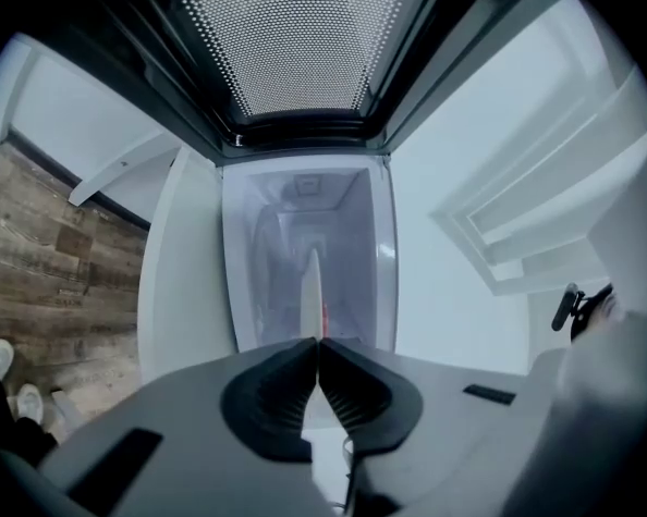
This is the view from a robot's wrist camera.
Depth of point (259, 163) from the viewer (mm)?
185 millimeters
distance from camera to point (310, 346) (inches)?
3.9 inches
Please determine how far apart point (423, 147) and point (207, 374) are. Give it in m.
0.595 meters
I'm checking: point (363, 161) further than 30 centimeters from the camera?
no
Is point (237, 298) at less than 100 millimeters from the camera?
no
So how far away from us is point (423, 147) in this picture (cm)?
37.9 centimeters
